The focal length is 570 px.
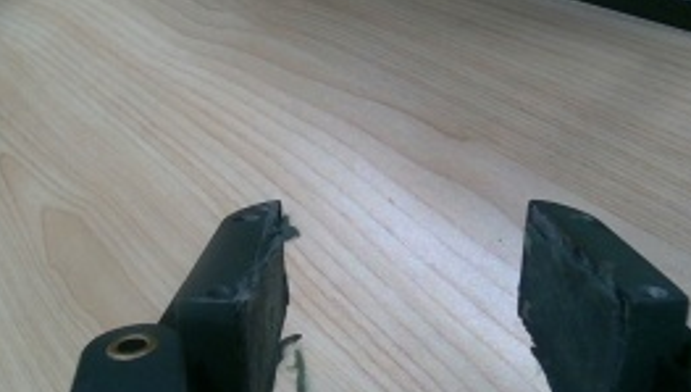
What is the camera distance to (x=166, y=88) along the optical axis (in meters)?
0.279

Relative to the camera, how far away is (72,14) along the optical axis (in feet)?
1.134

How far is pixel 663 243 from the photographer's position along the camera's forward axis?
16.1cm

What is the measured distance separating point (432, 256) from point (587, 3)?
11.4cm

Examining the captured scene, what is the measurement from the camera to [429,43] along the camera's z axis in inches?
9.14

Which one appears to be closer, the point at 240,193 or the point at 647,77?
the point at 647,77

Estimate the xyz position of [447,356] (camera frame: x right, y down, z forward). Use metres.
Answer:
(0.030, 0.048, 0.168)

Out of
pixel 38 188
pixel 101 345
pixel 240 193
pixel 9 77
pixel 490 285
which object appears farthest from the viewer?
pixel 9 77

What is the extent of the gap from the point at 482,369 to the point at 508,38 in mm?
126

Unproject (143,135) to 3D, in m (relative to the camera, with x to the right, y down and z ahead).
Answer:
(-0.093, -0.028, 0.267)

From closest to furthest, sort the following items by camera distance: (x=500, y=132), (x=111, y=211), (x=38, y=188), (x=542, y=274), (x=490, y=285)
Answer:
1. (x=542, y=274)
2. (x=490, y=285)
3. (x=500, y=132)
4. (x=111, y=211)
5. (x=38, y=188)

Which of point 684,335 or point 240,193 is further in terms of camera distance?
point 240,193

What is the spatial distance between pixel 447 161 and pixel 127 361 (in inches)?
5.99

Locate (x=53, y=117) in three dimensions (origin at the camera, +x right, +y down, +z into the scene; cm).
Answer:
(-15.1, -4.1, 30.1)

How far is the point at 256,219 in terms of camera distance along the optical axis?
3.72 inches

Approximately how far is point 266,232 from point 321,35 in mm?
184

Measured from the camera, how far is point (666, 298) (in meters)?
0.068

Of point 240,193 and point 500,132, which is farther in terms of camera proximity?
point 240,193

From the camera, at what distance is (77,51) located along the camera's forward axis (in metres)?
0.324

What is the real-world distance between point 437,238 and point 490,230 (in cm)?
1.7

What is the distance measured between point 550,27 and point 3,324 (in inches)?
9.87

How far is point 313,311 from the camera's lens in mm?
191

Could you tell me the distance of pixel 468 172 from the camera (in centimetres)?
19.6
